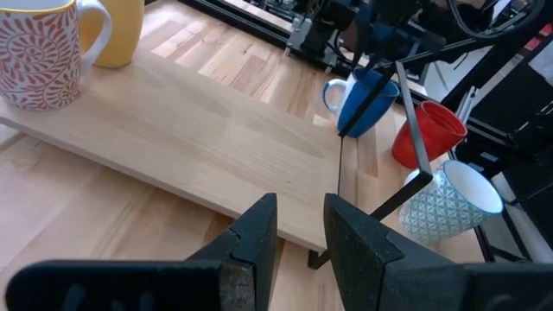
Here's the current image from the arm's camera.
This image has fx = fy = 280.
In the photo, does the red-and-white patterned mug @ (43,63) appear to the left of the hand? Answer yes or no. Yes.
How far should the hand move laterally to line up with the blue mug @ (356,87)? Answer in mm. 114 mm to the right.
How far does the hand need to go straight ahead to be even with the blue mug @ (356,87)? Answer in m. About 0.368 m.
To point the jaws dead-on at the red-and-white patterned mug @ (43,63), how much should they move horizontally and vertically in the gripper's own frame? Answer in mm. 212 mm to the left, 50 mm up.
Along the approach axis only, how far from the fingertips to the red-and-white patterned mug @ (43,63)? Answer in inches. About 6.1 in.
